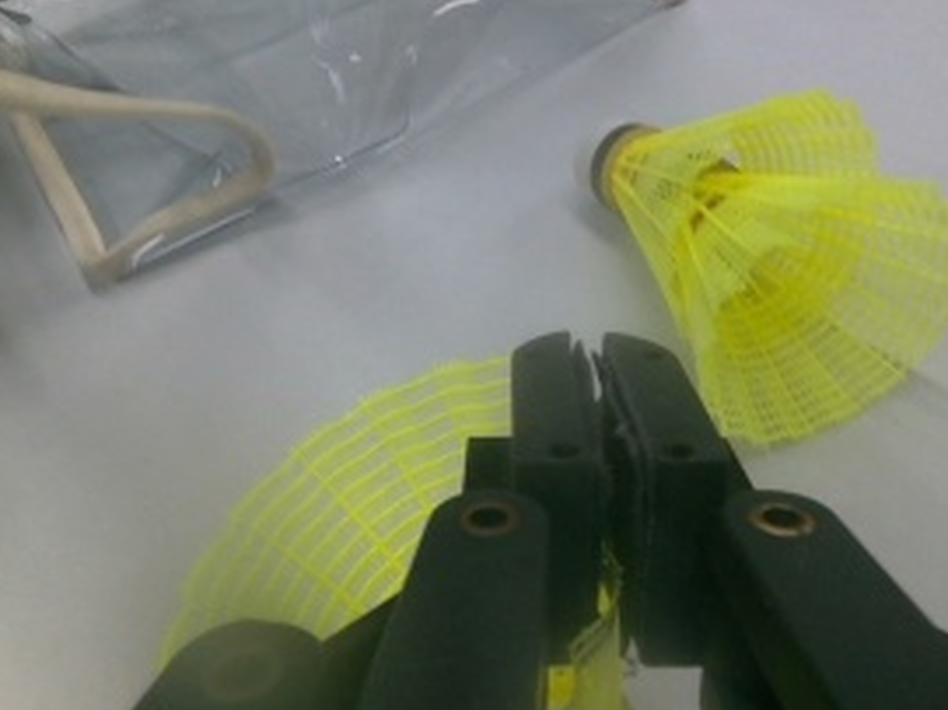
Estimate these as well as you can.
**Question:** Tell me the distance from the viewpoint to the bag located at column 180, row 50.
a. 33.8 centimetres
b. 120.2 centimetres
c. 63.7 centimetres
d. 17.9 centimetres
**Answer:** a

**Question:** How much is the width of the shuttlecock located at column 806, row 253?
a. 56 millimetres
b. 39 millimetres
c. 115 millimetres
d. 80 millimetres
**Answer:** a

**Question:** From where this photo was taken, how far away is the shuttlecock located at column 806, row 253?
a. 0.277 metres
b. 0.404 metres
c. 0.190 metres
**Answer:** c

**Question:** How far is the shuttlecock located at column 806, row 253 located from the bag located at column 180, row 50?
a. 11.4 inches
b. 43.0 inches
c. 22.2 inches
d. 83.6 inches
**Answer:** a

